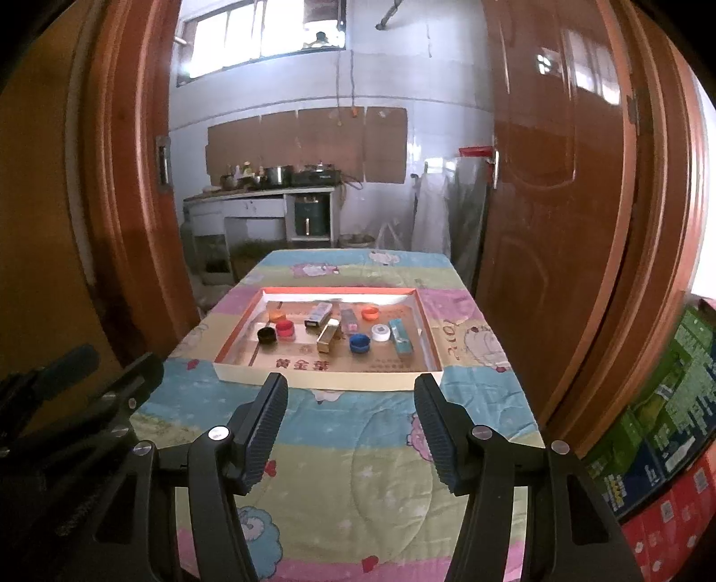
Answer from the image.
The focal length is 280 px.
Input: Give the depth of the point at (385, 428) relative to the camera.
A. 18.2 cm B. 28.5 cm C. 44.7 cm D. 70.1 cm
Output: B. 28.5 cm
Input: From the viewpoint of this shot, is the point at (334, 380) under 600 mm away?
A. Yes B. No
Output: A. Yes
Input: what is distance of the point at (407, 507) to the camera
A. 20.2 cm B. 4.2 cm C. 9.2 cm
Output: A. 20.2 cm
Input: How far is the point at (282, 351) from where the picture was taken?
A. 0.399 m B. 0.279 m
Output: A. 0.399 m
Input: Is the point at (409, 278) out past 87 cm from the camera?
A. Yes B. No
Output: B. No
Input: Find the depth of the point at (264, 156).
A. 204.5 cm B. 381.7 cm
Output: A. 204.5 cm
